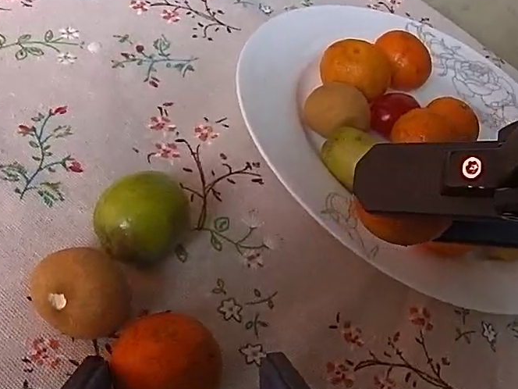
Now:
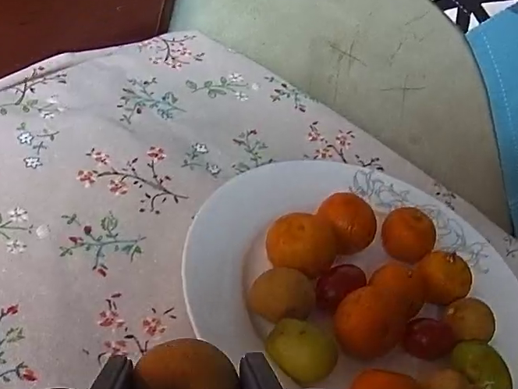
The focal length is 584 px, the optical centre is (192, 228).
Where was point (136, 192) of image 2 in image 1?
[189, 21]
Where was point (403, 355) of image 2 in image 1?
hidden
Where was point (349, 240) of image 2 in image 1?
[402, 77]
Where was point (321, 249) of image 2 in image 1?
[376, 73]
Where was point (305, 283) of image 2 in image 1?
[361, 99]
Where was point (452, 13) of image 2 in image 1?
out of view
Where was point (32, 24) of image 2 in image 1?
out of view
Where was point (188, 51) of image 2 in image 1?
out of view
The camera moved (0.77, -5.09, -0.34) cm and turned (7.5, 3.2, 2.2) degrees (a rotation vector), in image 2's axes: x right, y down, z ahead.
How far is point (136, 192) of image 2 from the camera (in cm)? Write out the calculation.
In image 1: (189, 21)
Lens distortion: too large to triangulate
Depth ≈ 31.2 cm
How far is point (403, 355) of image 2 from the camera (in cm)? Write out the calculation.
In image 1: hidden, so can't triangulate
Depth ≈ 26.2 cm
